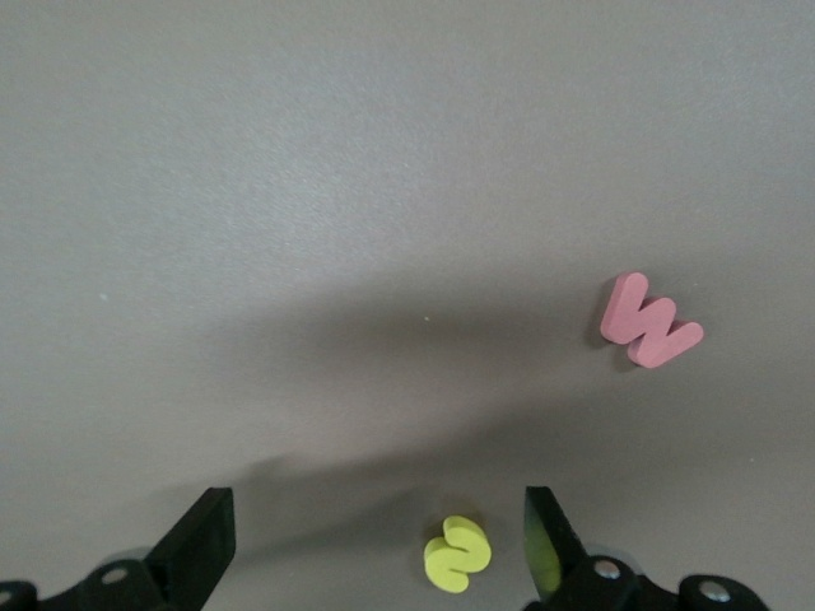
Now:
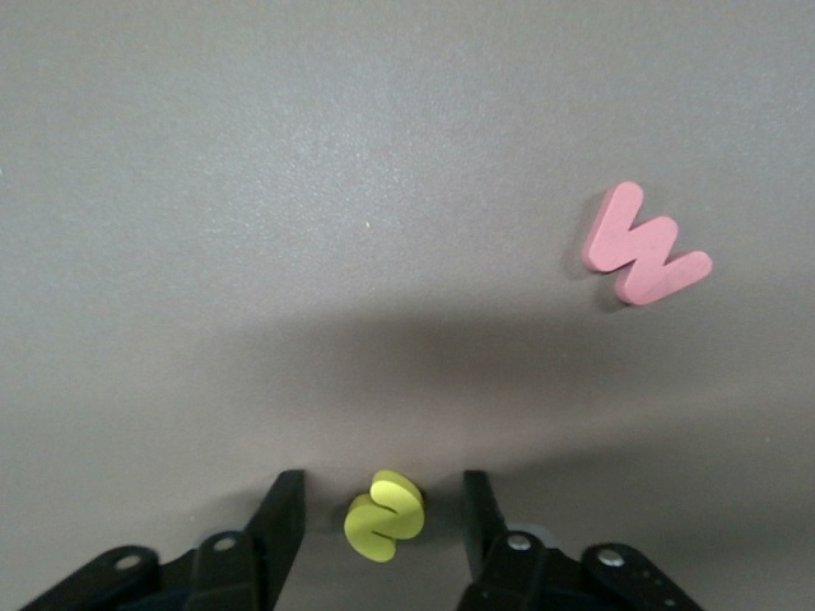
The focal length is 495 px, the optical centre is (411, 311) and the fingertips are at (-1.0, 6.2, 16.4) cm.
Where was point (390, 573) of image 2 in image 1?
[463, 601]
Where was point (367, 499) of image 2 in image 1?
[441, 542]
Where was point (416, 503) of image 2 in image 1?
[484, 543]
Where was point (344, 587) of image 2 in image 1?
out of view
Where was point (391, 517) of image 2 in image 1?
[463, 555]
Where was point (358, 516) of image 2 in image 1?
[436, 556]
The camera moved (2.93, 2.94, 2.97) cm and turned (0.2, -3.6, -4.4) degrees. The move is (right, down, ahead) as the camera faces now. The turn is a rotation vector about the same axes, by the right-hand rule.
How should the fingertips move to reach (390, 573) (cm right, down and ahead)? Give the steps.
Same point in image 1: (463, 601)
Lens distortion: small
With the camera's turn undone = (463, 601) rotated by (-0.2, 3.6, 4.4) degrees = (472, 610)
Disparity in x = 472 - 390 = 82 px
Pixels from centre = 472 - 411 = 61 px
Depth = (focal length * move right - pixels from centre * move ahead) / disparity = (495 * 2.93 - 61 * 2.97) / 82 = (1450.35 - 181.17) / 82 = 1269.18 / 82 = 15.5 cm
Right of the camera = (x - centre x) * depth / focal length = (390 - 411) * 15.5 / 495 = -0.7 cm
Down from the camera = (y - centre y) * depth / focal length = (573 - 311) * 15.5 / 495 = 8.2 cm
From the fingertips = (right, down, depth) - fingertips = (-0.7, 8.2, 15.5) - (-1.0, 6.2, 16.4) = (0.3, 2.0, -0.9) cm
Between the fingers? no
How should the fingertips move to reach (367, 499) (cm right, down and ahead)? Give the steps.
Same point in image 1: (441, 542)
Lens distortion: small
With the camera's turn undone = (441, 542) rotated by (-0.2, 3.6, 4.4) degrees = (454, 548)
Disparity in x = 454 - 367 = 87 px
Pixels from centre = 454 - 411 = 43 px
Depth = (focal length * move right - pixels from centre * move ahead) / disparity = (495 * 2.93 - 43 * 2.97) / 87 = (1450.35 - 127.71) / 87 = 1322.64 / 87 = 15.2 cm
Right of the camera = (x - centre x) * depth / focal length = (367 - 411) * 15.2 / 495 = -1.4 cm
Down from the camera = (y - centre y) * depth / focal length = (499 - 311) * 15.2 / 495 = 5.8 cm
From the fingertips = (right, down, depth) - fingertips = (-1.4, 5.8, 15.2) - (-1.0, 6.2, 16.4) = (-0.4, -0.4, -1.2) cm
Between the fingers? yes
